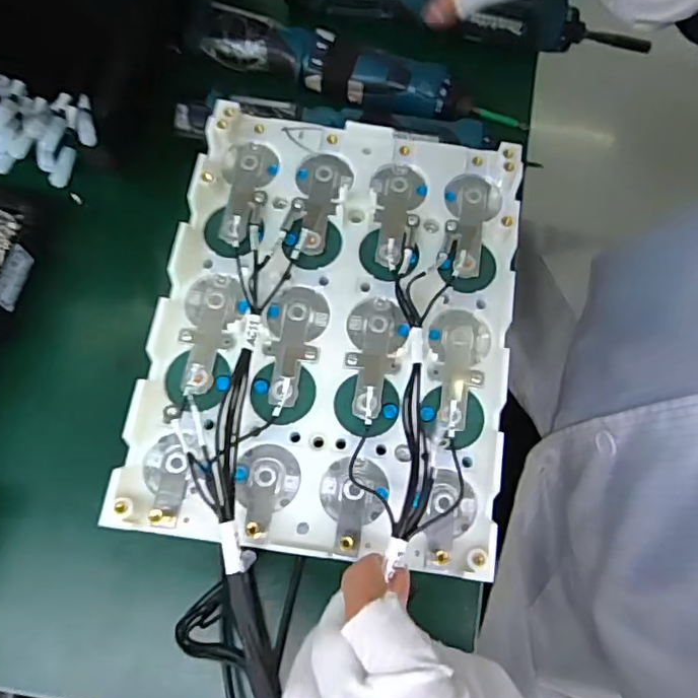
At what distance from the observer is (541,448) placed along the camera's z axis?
0.496 metres

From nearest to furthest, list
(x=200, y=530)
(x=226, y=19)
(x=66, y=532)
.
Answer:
1. (x=200, y=530)
2. (x=66, y=532)
3. (x=226, y=19)

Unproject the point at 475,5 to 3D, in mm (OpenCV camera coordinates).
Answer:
(93, -251, 432)

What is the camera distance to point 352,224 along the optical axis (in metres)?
0.326

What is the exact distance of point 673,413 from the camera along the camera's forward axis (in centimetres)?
32.6

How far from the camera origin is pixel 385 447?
0.949 ft

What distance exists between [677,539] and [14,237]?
0.469 metres

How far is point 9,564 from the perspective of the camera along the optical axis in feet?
1.364

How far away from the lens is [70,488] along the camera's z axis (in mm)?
439

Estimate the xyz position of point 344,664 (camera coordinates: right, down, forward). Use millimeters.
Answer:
(-1, 107, 199)

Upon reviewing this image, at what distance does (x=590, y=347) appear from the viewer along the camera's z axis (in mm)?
428

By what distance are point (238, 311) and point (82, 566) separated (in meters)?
0.251

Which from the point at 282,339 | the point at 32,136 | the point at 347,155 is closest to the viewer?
the point at 282,339

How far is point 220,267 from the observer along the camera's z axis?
0.316m

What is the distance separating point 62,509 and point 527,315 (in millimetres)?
411

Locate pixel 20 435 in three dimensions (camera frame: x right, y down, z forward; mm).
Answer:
(-236, 63, 434)

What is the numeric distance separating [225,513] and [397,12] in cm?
48.3

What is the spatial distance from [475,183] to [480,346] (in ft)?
0.323

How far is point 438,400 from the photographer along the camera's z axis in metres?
0.293

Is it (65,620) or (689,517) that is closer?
(689,517)

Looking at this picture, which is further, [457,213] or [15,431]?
[15,431]

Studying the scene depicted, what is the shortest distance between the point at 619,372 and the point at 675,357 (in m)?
0.055

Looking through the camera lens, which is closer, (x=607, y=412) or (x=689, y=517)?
(x=689, y=517)
